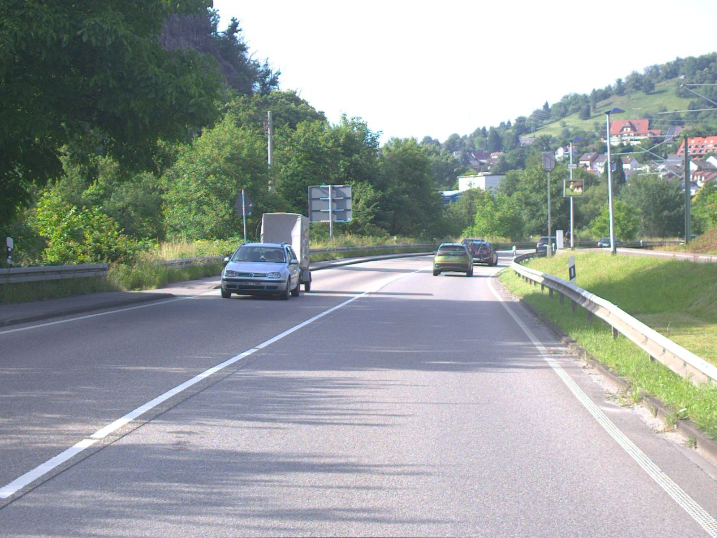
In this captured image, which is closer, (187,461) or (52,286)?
(187,461)

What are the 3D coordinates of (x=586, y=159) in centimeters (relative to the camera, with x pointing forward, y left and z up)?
(6287, -934, 443)

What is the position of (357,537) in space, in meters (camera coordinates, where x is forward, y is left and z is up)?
(8.10, 0.01, -1.41)

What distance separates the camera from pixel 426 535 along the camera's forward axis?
827cm

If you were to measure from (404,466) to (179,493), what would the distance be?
6.32 ft

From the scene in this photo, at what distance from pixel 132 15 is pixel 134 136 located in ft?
20.6

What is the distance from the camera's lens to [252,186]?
74229 millimetres

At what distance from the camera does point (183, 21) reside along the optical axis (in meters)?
34.3

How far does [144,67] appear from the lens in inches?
1232

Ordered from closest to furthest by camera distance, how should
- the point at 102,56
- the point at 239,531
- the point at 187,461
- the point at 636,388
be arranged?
the point at 239,531, the point at 187,461, the point at 636,388, the point at 102,56

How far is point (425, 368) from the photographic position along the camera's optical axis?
63.0ft

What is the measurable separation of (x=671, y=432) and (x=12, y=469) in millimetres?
5642

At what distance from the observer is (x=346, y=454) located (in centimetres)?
1133

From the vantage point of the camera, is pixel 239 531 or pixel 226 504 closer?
pixel 239 531

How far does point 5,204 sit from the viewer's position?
32.9 metres

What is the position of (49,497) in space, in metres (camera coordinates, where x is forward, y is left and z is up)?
(9.13, 1.84, -1.35)

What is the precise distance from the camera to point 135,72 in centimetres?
3034

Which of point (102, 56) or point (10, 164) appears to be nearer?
point (102, 56)

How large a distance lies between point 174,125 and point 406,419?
22.7 m

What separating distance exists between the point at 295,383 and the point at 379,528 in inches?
335

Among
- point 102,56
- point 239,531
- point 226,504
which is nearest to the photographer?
point 239,531

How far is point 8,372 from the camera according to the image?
1728 cm

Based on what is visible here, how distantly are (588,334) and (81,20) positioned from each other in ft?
39.6
